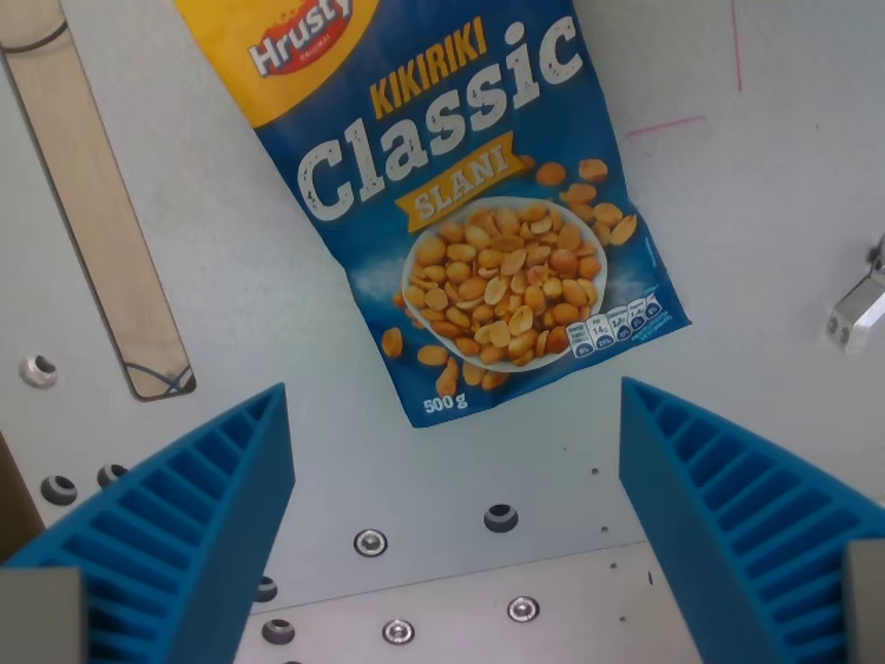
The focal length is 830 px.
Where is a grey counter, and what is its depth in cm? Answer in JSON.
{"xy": [761, 235], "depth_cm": 38.5}
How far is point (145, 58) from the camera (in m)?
0.35
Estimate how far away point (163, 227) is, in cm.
37.8
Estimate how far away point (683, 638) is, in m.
0.47
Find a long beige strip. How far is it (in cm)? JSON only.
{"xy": [97, 208], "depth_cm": 37.4}
